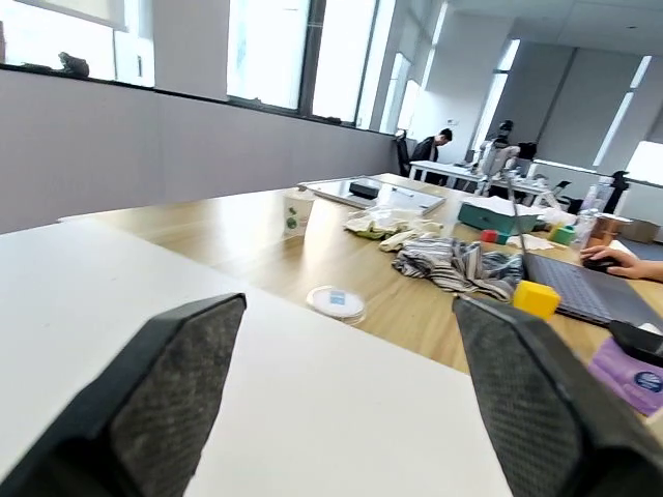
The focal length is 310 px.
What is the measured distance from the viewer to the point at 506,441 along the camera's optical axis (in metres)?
0.070

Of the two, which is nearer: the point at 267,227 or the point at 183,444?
the point at 183,444

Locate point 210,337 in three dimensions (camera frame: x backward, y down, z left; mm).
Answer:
(-77, 16, 32)

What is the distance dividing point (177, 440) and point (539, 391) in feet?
0.233

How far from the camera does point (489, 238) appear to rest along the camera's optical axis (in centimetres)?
80.3

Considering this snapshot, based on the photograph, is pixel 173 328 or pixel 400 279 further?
pixel 400 279

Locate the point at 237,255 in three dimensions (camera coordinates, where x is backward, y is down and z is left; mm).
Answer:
(-495, -26, 163)

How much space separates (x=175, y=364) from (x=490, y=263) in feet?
2.048

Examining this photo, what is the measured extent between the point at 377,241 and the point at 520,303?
0.295m

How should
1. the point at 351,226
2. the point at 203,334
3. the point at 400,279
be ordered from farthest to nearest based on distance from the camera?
the point at 351,226 → the point at 400,279 → the point at 203,334

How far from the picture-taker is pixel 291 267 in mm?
493

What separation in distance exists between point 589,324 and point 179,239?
2.176 ft

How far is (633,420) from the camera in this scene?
4.8 cm

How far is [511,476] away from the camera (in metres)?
0.067

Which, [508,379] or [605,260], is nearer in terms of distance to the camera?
[508,379]

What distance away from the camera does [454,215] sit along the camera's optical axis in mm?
1025

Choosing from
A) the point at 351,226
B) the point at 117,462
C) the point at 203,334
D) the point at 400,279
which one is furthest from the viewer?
the point at 351,226

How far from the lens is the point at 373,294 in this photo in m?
0.463

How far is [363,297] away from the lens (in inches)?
17.63

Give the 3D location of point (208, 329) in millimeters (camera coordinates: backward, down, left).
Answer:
(-76, 14, 32)

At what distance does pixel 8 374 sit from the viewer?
0.240 metres

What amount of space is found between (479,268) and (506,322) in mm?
529

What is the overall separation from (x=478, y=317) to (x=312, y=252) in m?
0.493
